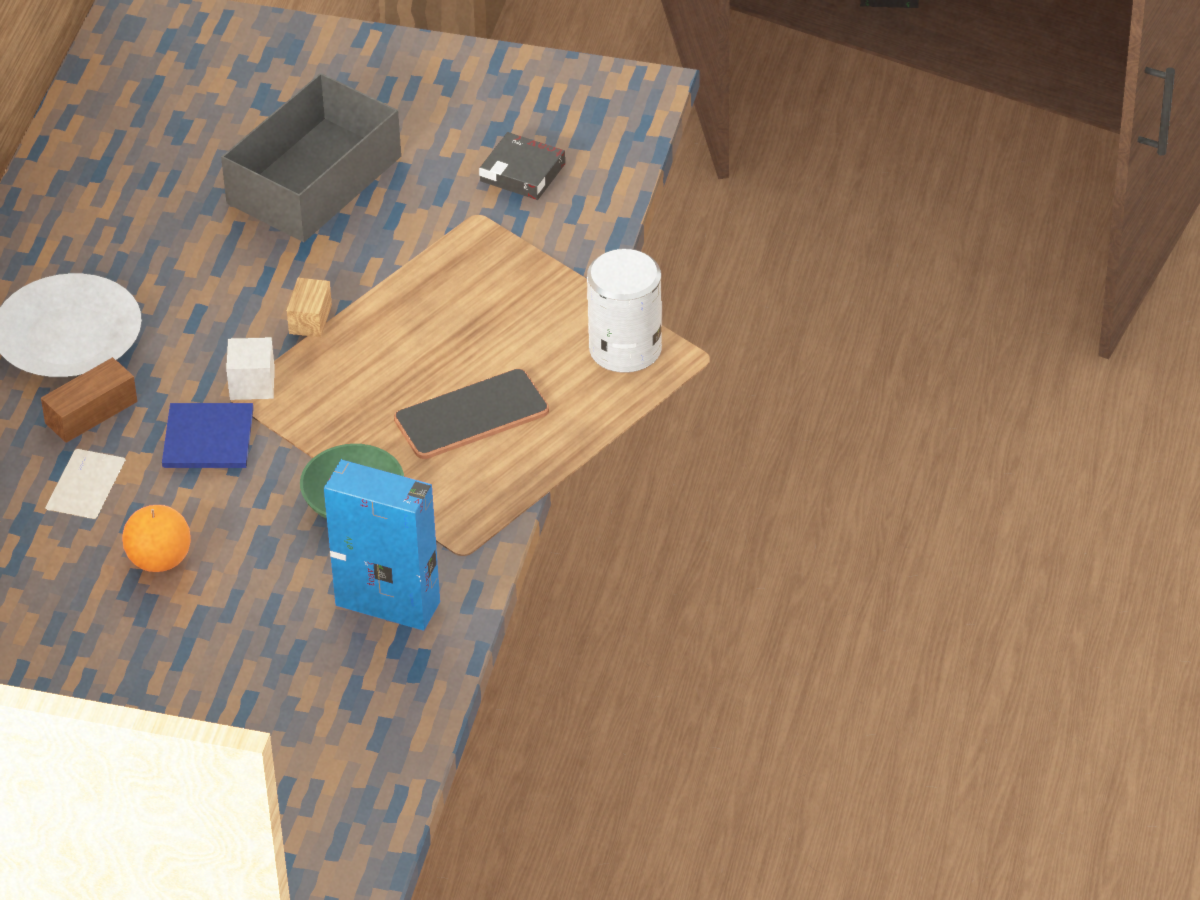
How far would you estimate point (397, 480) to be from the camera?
376.3cm

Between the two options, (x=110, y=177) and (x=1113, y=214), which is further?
(x=1113, y=214)

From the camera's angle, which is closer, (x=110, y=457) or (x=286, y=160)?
(x=110, y=457)

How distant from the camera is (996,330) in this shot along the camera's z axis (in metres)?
5.040

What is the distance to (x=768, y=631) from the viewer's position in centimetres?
469.6

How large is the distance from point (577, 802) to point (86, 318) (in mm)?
820

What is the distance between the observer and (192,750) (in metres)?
3.032

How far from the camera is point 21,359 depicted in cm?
410.2

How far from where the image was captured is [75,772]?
3.089 metres

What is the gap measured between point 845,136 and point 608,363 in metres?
1.302

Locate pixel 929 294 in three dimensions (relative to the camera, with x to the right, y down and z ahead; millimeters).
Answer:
(417, -197, 5087)

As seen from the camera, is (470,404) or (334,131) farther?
(334,131)

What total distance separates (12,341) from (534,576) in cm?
86.8

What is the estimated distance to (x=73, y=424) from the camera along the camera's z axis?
4029 mm

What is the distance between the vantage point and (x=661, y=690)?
4636 millimetres

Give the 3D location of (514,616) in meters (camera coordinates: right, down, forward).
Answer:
(-0.100, 0.195, 4.720)

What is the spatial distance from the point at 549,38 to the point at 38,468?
5.331 feet
